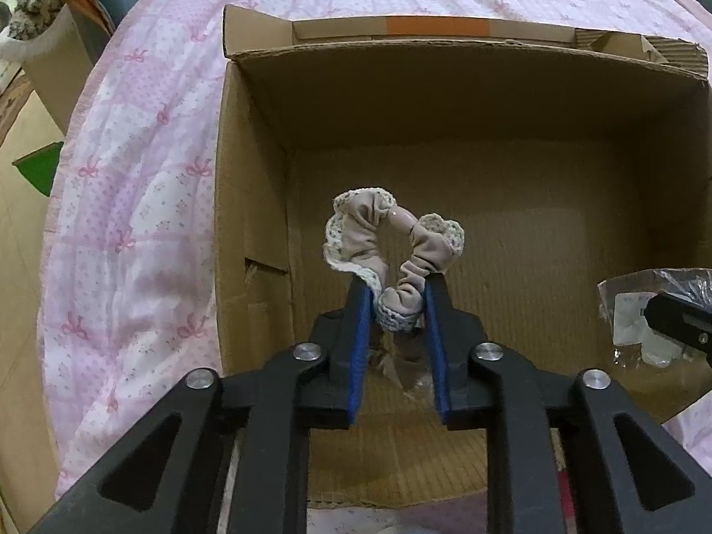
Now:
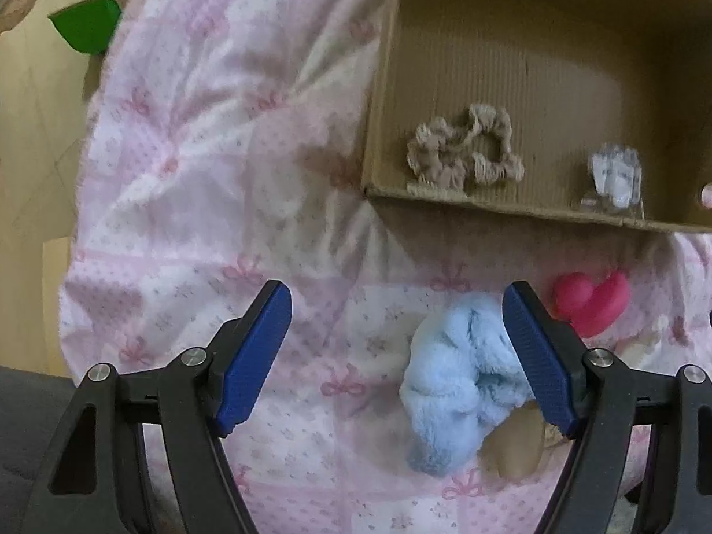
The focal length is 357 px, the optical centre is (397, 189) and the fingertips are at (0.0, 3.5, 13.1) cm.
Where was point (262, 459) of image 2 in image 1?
out of view
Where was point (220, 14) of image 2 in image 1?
[126, 223]
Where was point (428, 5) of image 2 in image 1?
[325, 189]
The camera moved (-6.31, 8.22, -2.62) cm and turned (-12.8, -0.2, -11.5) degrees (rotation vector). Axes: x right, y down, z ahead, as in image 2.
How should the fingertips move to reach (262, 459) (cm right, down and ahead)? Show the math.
In image 1: out of view, so can't triangulate
Depth by eye ≈ 14.4 cm
Right of the camera ≈ -7.4 cm
Down from the camera ≈ 14.8 cm
Offset = (right, down, depth) - fingertips = (-7.4, 14.8, 14.4) - (0.0, 3.5, 13.1) = (-7.4, 11.3, 1.3) cm
Would the fingertips close on that exact spot? no
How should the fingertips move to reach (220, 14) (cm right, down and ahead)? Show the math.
In image 1: (126, 223)
Lens distortion: too large to triangulate
Depth by eye ≈ 24.8 cm
Right of the camera ≈ -14.9 cm
Down from the camera ≈ -14.8 cm
Offset = (right, down, depth) - fingertips = (-14.9, -14.8, 24.8) - (0.0, 3.5, 13.1) = (-14.9, -18.3, 11.7) cm
Would the fingertips close on that exact spot? no
